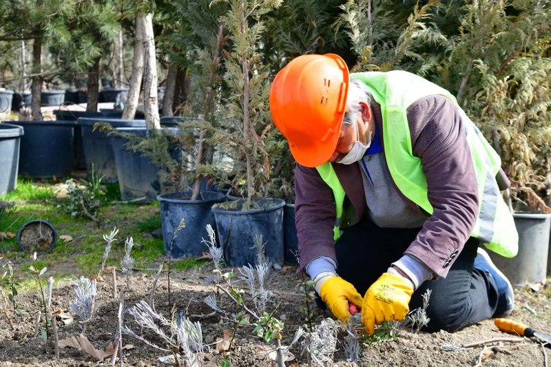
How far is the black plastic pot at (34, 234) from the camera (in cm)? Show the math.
Edges: (16, 237), (57, 237)
Real size ≈ 30.4 cm
Apparent size = 57 − 16 = 41 px
Focal length ≈ 610 px
Depth = focal length × real size ÷ apparent size = 610 × 30.4 ÷ 41 = 452.3 cm
